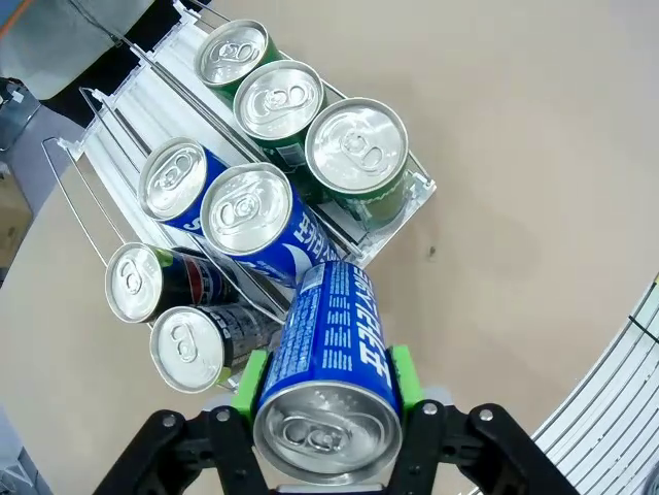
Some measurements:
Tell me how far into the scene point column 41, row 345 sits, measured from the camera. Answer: 38.0 centimeters.
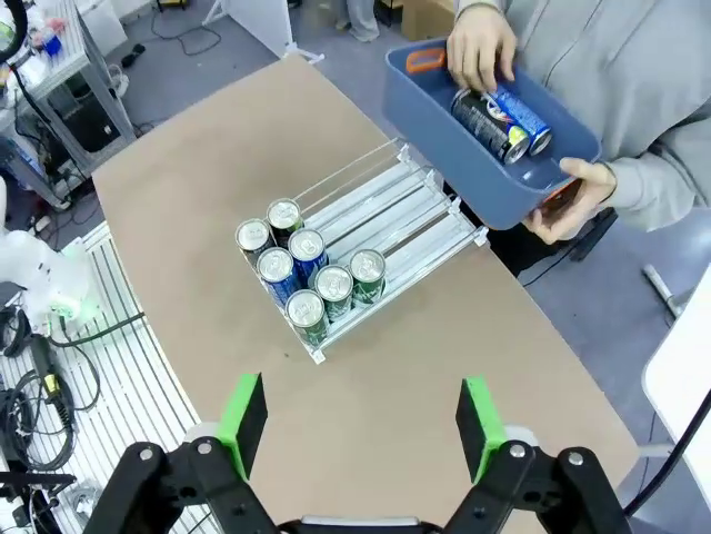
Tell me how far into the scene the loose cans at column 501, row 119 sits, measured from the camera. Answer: 47.7 centimeters.
